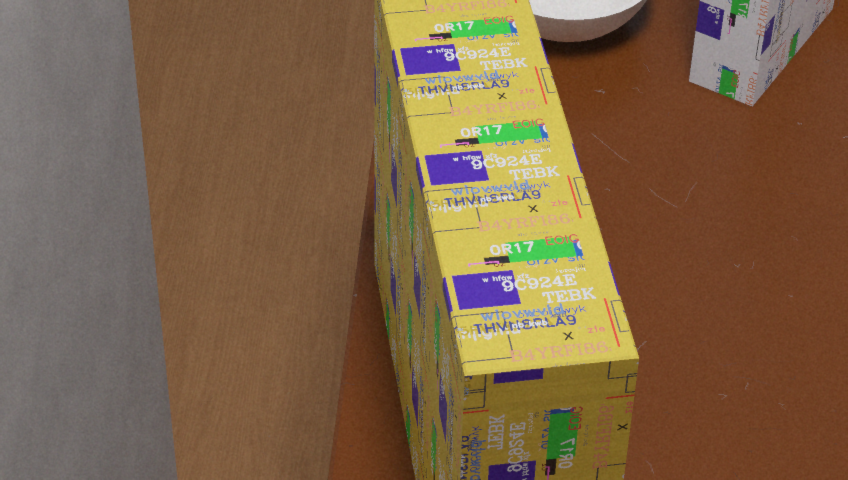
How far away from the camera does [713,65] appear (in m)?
0.989

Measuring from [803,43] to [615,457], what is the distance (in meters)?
0.396

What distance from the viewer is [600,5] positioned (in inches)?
40.97

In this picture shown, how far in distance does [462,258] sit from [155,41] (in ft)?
5.753

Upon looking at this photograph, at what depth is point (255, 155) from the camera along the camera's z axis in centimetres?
225.5

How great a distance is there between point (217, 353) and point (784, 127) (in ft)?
3.730

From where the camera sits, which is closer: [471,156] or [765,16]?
[471,156]

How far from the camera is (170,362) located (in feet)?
6.673

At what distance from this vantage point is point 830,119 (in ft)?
3.236

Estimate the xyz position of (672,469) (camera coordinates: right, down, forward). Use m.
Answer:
(0.099, 0.091, 0.830)

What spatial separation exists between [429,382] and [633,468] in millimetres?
124

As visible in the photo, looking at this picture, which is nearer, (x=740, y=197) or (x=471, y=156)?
(x=471, y=156)

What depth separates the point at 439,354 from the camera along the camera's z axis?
0.708 m

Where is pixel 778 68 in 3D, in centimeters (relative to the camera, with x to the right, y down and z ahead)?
(17.1, -8.3, 100.4)

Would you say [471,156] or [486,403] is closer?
[486,403]

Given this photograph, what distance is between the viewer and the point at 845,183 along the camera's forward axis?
3.130ft

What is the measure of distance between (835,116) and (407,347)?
11.36 inches

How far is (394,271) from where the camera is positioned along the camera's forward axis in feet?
2.719

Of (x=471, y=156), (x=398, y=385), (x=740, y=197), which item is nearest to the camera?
(x=471, y=156)

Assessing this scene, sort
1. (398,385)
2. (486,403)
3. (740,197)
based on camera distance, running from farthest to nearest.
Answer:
(740,197) > (398,385) > (486,403)

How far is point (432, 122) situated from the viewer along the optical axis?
73.5 centimetres

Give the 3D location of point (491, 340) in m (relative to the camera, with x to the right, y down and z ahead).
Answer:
(0.021, 0.032, 0.659)

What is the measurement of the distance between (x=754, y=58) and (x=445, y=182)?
0.306 m
